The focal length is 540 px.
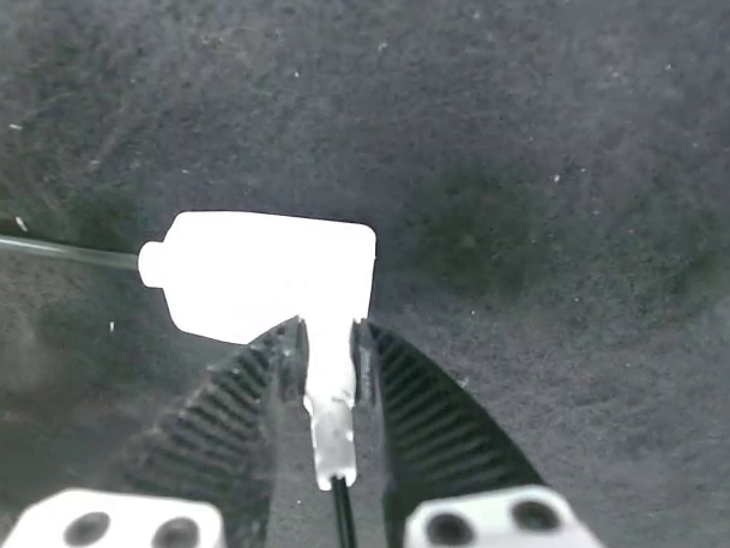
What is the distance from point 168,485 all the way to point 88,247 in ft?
0.27

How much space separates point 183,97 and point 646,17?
92 mm

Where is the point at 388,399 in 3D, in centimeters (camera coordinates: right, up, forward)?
(0.4, -2.4, 10.3)

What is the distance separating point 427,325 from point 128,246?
82 mm

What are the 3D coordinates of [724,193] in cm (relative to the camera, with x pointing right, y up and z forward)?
(8.0, 1.8, 12.1)

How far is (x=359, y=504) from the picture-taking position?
0.21 m

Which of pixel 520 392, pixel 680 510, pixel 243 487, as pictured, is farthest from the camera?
pixel 680 510

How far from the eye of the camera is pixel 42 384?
180 mm

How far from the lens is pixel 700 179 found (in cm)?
12.0

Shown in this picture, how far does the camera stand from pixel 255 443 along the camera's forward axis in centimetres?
9.4

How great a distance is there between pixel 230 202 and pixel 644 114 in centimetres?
9.2

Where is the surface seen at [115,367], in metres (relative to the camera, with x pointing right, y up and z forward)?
(-0.079, -0.029, 0.172)

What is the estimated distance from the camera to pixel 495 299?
14.5 centimetres

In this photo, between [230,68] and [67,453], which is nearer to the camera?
[230,68]

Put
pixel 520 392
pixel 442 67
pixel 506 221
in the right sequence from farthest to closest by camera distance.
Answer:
pixel 520 392
pixel 506 221
pixel 442 67

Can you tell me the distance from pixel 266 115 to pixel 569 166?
6.7 cm

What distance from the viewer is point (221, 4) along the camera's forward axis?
0.333 ft

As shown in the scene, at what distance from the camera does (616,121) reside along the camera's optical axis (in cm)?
11.3

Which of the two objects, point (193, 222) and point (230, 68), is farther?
point (193, 222)

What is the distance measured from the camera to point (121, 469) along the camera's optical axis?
8.4 cm

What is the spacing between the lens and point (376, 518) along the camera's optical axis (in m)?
0.22

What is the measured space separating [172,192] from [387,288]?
2.32 inches
